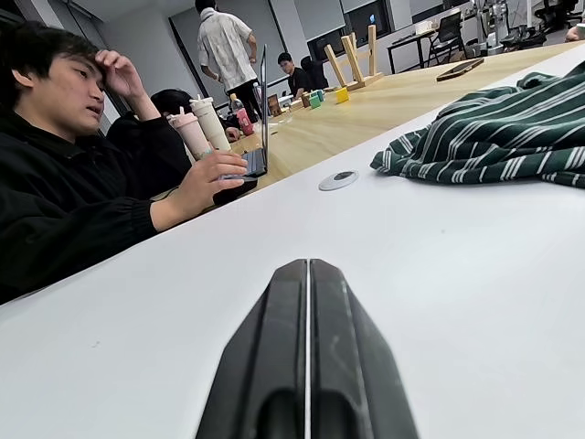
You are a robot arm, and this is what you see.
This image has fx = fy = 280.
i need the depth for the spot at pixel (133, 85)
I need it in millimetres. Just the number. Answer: 704
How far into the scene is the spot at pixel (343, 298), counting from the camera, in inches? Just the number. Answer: 2.8
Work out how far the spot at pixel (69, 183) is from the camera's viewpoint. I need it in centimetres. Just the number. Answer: 56.1
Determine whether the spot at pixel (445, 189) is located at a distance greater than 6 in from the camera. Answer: yes
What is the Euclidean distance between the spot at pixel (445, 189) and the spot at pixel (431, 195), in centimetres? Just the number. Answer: 1.3
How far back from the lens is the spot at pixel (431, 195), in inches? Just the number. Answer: 10.1
